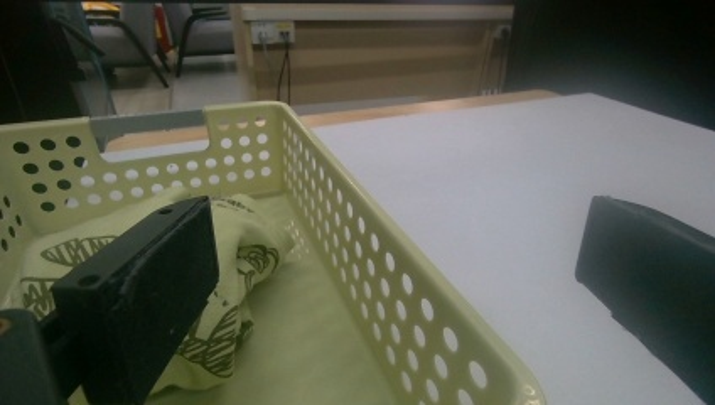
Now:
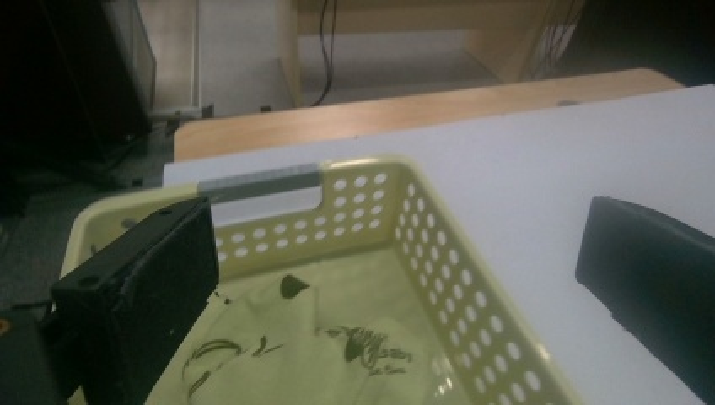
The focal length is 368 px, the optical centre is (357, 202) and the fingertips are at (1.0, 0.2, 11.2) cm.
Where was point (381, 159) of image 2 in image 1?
[259, 102]
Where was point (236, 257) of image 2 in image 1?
[133, 196]
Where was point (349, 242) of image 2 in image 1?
[245, 189]
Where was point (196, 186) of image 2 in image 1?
[87, 119]
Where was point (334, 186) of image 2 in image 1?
[218, 126]
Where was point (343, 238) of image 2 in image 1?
[237, 185]
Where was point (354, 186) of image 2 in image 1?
[237, 127]
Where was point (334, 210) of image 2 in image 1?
[223, 151]
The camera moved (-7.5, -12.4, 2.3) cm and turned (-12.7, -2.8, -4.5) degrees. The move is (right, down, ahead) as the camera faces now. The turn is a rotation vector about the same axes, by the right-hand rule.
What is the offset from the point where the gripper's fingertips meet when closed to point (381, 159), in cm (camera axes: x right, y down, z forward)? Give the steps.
Match in image 1: (259, 102)
Lens distortion: small
With the camera's turn undone = (259, 102) rotated by (12.7, 2.8, 4.5) degrees = (282, 1)
Shift in y = 1 - 159 = -158 px
Pixels from centre = 1 - 202 = -201 px
Depth = (focal length * move down - pixels from centre * move ahead) / shift = (368 * (-12.4) - (-201) * 2.3) / (-158) = (-4563.2 - (-462.3)) / (-158) = -4100.9 / (-158) = 26.0 cm
Right of the camera = (x - centre x) * depth / focal length = (381 - 357) * 26.0 / 368 = 1.7 cm
Down from the camera = (y - centre y) * depth / focal length = (159 - 202) * 26.0 / 368 = -3.0 cm
From the fingertips = (right, down, depth) - fingertips = (1.7, -3.0, 26.0) - (1.0, 0.2, 11.2) = (0.7, -3.2, 14.8) cm
If I closed now, would that point be between the fingertips? no
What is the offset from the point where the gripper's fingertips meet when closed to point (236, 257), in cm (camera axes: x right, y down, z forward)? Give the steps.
Match in image 1: (133, 196)
Lens distortion: small
With the camera's turn undone = (133, 196) rotated by (12.7, 2.8, 4.5) degrees = (154, 97)
Shift in y = 97 - 257 = -160 px
Pixels from centre = 97 - 202 = -105 px
Depth = (focal length * move down - pixels from centre * move ahead) / shift = (368 * (-12.4) - (-105) * 2.3) / (-160) = (-4563.2 - (-241.5)) / (-160) = -4321.7 / (-160) = 27.0 cm
Right of the camera = (x - centre x) * depth / focal length = (236 - 357) * 27.0 / 368 = -8.9 cm
Down from the camera = (y - centre y) * depth / focal length = (257 - 202) * 27.0 / 368 = 4.0 cm
From the fingertips = (right, down, depth) - fingertips = (-8.9, 4.0, 27.0) - (1.0, 0.2, 11.2) = (-9.9, 3.8, 15.8) cm
If I closed now, would that point be between the fingertips? no
